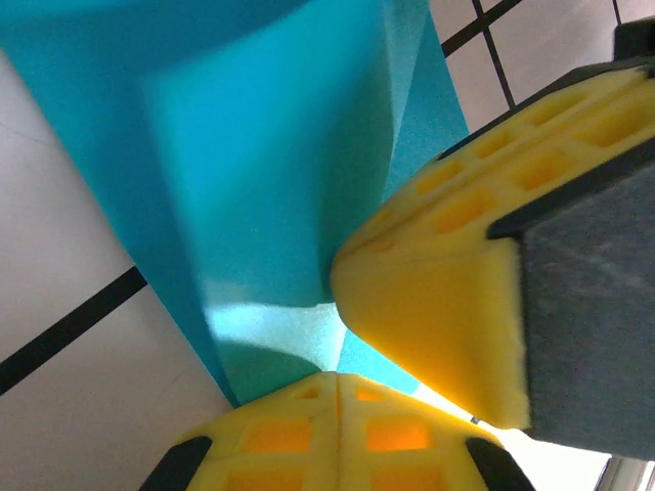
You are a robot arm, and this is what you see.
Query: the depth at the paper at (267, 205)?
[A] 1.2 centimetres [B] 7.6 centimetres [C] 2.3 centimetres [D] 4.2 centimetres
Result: B
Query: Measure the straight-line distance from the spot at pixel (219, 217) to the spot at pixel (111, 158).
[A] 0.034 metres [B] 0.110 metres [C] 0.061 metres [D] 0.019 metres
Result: D
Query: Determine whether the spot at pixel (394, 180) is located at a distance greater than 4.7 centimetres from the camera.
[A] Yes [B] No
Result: A
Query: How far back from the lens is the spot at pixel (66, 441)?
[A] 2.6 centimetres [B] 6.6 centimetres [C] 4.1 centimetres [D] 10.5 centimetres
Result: B
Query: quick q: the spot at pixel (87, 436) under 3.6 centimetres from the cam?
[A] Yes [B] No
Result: B
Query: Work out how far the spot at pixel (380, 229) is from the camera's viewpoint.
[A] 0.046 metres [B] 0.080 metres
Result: B
